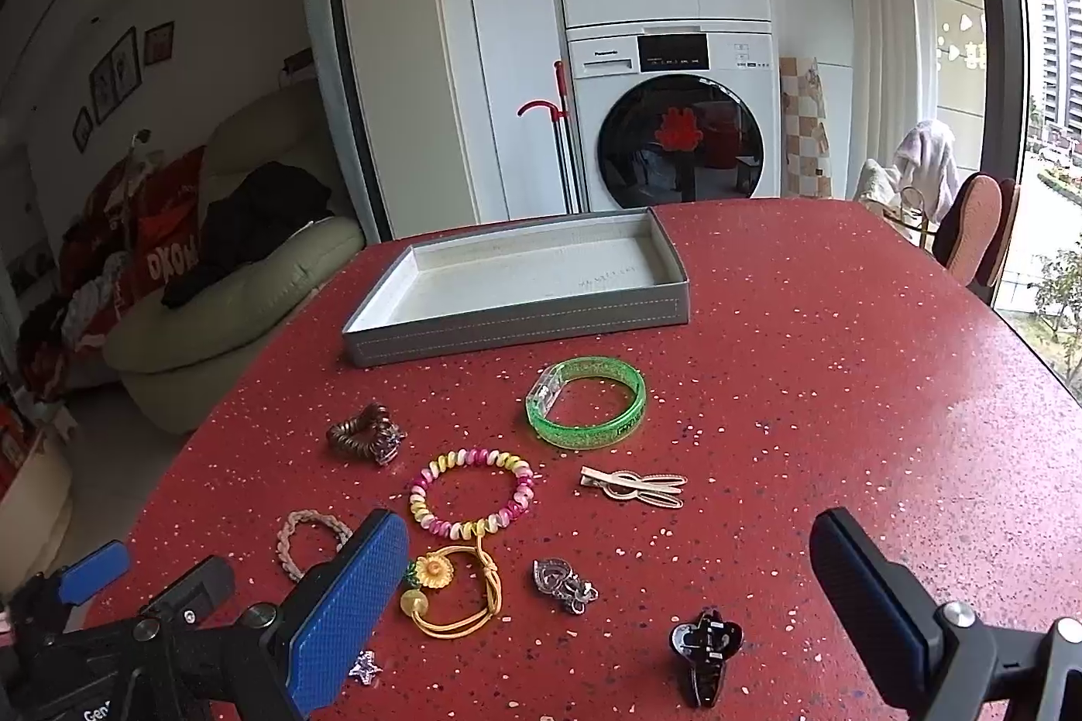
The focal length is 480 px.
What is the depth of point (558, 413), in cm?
30.3
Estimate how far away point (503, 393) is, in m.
0.33
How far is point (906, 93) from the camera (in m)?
0.86
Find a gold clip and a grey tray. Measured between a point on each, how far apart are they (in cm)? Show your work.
Gold clip: at (636, 486), depth ~ 24.4 cm
Grey tray: at (520, 314), depth ~ 35.9 cm
Difference in the image plane ~ 13.3 cm
Depth difference = 35.9 - 24.4 = 11.5 cm
Total distance = sqrt(difference in the image plane**2 + depth difference**2) = sqrt(13.3**2 + 11.5**2) = 17.6 cm
